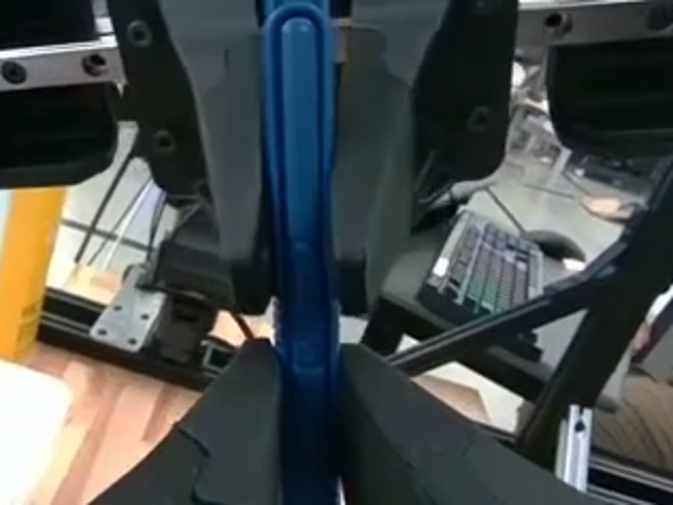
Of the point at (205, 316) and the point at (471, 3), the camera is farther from the point at (205, 316).
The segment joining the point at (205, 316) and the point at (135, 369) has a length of 9 cm.
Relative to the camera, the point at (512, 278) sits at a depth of 98 cm.
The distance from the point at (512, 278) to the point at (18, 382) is 70 cm.
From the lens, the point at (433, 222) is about 111 cm away.
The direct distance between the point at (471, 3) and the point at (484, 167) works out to 4 cm.
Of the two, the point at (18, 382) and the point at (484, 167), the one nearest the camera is the point at (484, 167).
